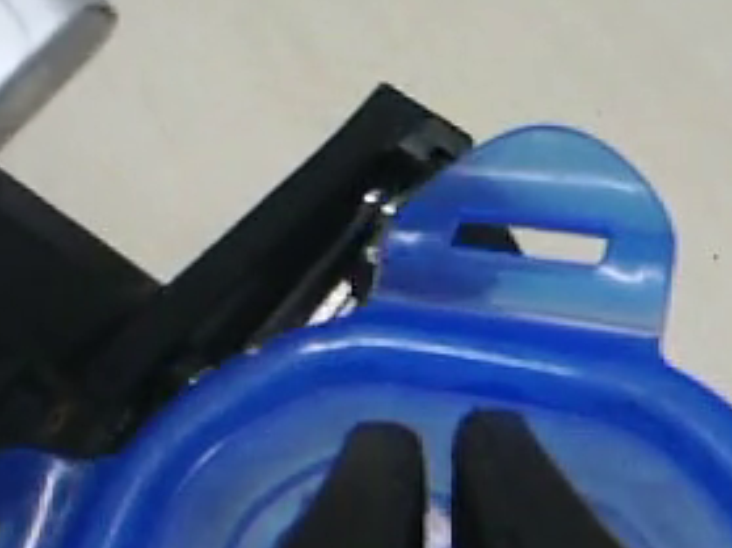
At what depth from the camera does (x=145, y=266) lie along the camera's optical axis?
1.235 feet

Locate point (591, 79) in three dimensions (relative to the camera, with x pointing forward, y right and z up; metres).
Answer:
(0.380, 0.067, 0.058)

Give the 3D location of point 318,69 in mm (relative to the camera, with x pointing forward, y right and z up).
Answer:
(403, -15, 64)

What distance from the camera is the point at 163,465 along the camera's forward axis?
138 mm

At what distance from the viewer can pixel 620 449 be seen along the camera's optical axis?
0.13 meters

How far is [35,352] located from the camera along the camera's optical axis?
0.16 meters

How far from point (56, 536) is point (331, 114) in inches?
10.51

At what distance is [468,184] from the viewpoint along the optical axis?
14.7 centimetres

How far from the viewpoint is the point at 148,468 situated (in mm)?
138

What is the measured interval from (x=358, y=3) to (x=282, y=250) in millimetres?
264

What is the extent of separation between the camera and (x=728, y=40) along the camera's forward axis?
0.38m

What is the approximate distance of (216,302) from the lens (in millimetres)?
161

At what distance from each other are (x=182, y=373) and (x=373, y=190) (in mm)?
34

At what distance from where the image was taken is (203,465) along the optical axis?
0.14m

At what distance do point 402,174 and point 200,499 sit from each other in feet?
0.17

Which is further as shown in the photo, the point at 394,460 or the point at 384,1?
the point at 384,1

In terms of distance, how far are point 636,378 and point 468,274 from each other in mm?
22

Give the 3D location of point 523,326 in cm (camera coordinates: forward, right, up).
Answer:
(13.8, 1.7, -0.6)
